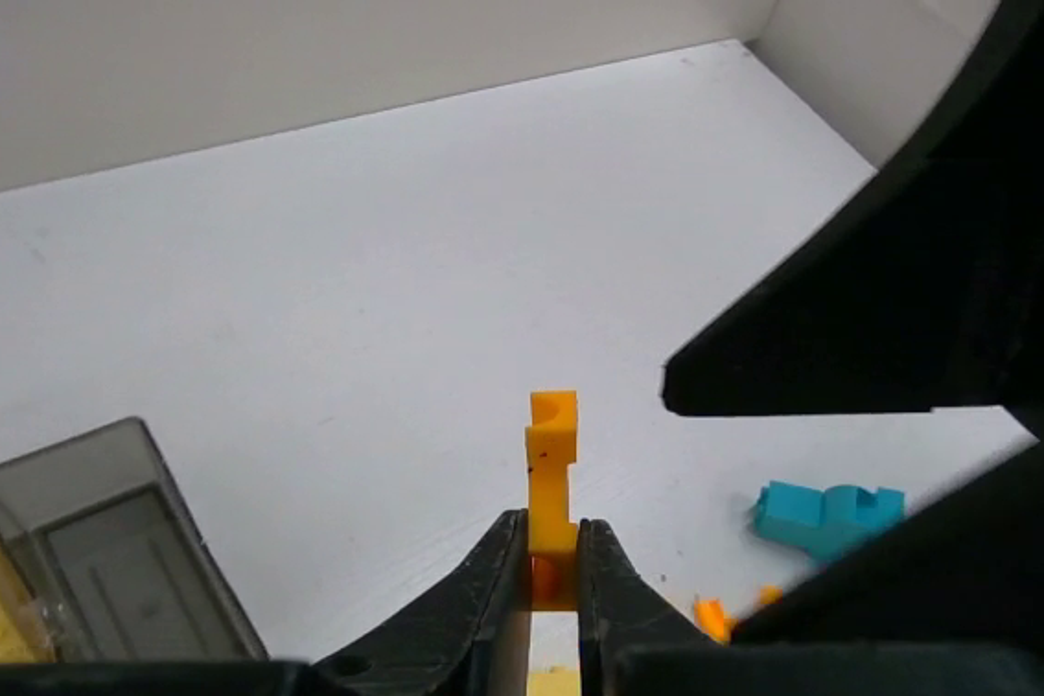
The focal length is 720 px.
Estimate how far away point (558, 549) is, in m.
0.134
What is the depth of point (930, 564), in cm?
8.1
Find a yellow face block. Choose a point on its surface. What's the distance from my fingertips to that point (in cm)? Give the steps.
Where the fingertips would meet: pixel (553, 530), depth ≈ 14.9 cm
Yellow face block: pixel (553, 409), depth ≈ 14.7 cm
Ahead = object depth - fingertip depth = 14.7 - 14.9 = -0.2 cm
Right of the fingertips ≈ 0.0 cm
Down from the fingertips ≈ -2.5 cm
Total distance = √(ahead² + right² + down²) = √((-0.2)² + 0.0² + (-2.5)²) = 2.5 cm
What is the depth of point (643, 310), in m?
0.620
